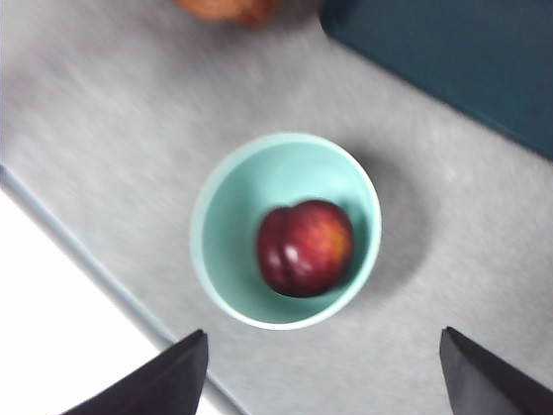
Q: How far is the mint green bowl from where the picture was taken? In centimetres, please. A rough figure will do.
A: ~32 cm
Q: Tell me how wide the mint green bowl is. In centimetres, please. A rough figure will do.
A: ~12 cm
